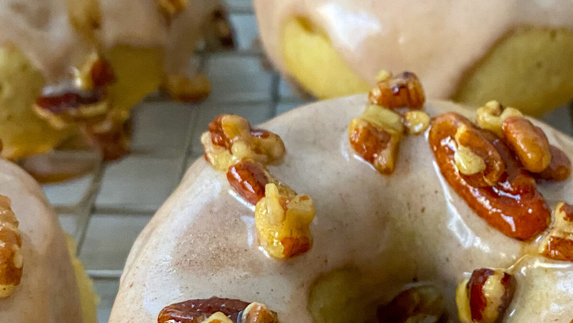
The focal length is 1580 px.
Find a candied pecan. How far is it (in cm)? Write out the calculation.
Pixel: (498, 198)
Edges: (430, 125), (539, 232)
Span in the image = sqrt((539 - 430)**2 + (232 - 125)**2) = 153 px
Physical span ~ 2.1 cm
Distance from the camera = focal length * physical span / span in the image = 1580 * 2.1 / 153 = 21.7 cm
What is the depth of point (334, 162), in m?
0.23
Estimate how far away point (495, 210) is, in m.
0.22
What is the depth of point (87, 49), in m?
0.26
